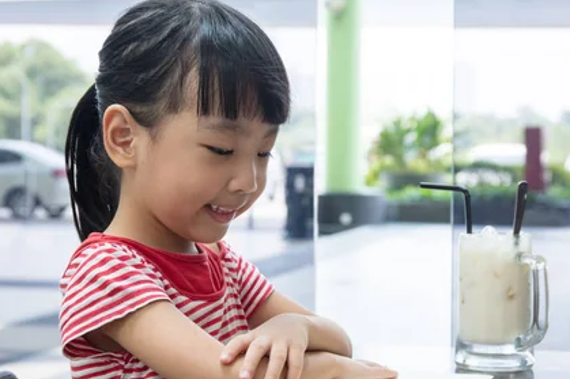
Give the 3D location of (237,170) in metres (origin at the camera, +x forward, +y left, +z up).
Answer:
(1.01, 0.05, 0.02)

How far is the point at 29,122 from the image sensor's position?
21.9 ft

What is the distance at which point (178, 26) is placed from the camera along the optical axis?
1045 mm

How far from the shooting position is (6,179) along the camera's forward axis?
7245 millimetres

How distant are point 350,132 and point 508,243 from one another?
5.76 metres

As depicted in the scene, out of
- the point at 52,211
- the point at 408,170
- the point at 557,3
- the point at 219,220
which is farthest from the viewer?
the point at 408,170

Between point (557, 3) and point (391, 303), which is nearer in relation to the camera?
point (557, 3)

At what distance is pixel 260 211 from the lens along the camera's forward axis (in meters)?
6.59

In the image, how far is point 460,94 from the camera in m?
3.68

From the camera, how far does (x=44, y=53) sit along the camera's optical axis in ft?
20.6

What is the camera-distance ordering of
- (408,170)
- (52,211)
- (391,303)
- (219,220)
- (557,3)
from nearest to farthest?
(219,220) → (557,3) → (391,303) → (52,211) → (408,170)

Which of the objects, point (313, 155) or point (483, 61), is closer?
point (483, 61)

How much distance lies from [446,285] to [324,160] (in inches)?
48.4

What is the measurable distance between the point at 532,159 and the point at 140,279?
316 cm

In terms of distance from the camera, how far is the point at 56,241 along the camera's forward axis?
23.7 ft

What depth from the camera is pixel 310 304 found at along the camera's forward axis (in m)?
5.31

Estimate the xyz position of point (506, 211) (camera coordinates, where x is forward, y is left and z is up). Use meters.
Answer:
(3.63, -0.77, -0.08)

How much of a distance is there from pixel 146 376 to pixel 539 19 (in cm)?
302

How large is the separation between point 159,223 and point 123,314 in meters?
0.16

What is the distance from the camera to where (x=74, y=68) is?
20.5 feet

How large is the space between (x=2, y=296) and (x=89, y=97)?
4980 millimetres

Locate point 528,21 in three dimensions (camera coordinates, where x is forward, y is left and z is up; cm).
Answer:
(374, -87, 60)

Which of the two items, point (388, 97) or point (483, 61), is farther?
point (388, 97)
